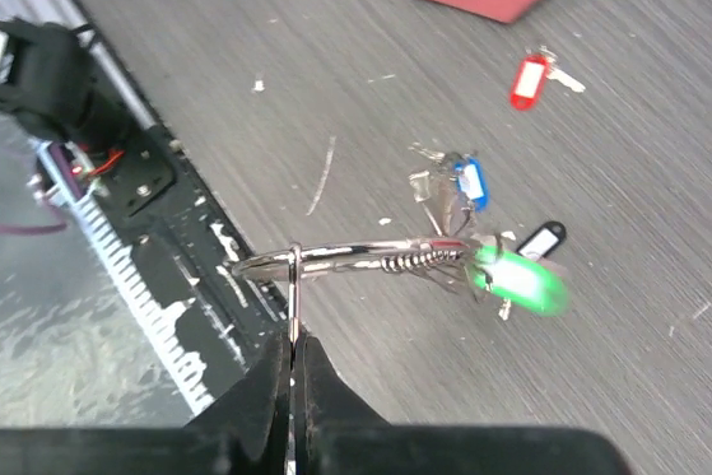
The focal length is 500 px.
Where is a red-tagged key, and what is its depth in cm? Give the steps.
Position in the image: (531, 75)
Endpoints: (520, 110), (539, 54)
Span in pixels = √((539 − 520)² + (110 − 54)²) = 59 px
Physical span ≈ 5.1 cm
Distance = focal length × physical span / span in pixels = 500 × 5.1 / 59 = 43.2 cm
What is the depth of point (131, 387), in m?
0.498
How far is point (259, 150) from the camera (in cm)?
49.2
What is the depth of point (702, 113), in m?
0.400
